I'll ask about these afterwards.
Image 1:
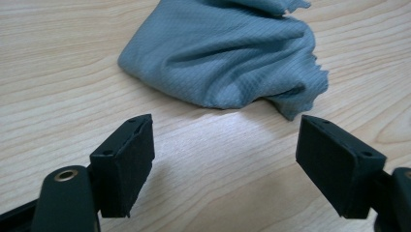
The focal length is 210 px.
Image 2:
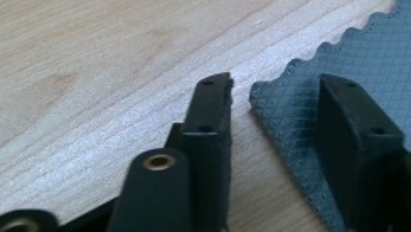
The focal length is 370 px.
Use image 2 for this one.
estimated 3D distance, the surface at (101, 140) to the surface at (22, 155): 2 cm
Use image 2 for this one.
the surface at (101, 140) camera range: 11 cm
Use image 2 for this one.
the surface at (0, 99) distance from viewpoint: 12 cm
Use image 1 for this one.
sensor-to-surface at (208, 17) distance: 14 cm
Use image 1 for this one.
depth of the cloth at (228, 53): 13 cm
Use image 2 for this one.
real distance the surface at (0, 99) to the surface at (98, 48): 3 cm
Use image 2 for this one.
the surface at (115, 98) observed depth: 12 cm
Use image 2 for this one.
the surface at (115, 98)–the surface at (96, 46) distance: 2 cm
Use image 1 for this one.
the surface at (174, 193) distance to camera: 11 cm
